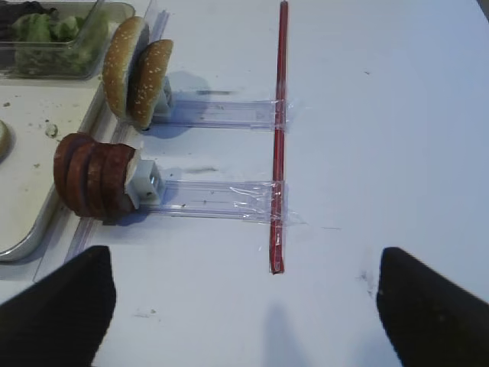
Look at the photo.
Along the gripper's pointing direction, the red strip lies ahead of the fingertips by 260 mm.
